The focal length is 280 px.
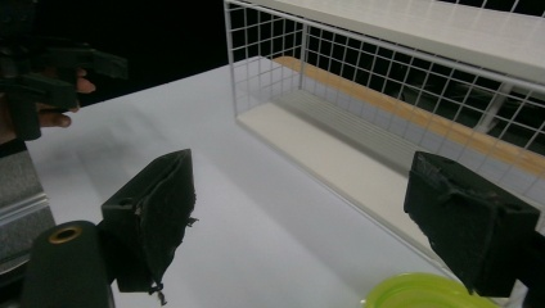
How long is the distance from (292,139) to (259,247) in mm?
175

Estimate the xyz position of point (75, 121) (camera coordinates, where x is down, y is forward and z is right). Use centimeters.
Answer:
(-5.4, 46.6, -33.0)

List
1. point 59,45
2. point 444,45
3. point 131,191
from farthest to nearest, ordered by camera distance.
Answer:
point 59,45
point 444,45
point 131,191

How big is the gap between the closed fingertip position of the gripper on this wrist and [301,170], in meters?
0.27

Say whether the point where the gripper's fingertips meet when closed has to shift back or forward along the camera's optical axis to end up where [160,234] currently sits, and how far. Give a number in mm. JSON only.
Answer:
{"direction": "back", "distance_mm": 42}

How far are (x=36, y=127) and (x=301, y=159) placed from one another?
314 mm

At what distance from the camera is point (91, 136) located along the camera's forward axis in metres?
0.43

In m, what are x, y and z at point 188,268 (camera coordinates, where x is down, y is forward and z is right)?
(0.112, 0.271, -0.082)

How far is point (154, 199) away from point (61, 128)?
0.49 metres

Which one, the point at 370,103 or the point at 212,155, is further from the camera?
the point at 370,103

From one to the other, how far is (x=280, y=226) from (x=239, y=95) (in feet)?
1.02

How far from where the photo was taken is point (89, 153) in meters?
0.40

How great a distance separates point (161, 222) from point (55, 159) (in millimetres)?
422

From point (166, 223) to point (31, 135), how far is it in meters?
0.34

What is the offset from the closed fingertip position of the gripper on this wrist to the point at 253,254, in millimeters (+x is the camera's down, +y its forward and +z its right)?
(97, 172, -27)

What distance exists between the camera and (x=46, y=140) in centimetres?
42.4

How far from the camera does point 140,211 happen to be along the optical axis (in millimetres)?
63

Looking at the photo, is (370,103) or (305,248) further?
(370,103)

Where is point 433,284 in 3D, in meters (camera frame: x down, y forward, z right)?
(0.094, 0.200, 0.116)

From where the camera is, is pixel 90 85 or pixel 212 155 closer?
pixel 90 85

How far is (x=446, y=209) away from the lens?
2.93 inches

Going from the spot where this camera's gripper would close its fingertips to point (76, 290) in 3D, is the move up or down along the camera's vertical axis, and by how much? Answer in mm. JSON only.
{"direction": "down", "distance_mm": 17}

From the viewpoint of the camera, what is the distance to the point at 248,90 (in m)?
0.56

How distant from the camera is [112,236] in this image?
0.208 ft

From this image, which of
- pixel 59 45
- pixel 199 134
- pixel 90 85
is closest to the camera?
pixel 59 45

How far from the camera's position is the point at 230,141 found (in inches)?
16.91

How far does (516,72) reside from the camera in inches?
7.65
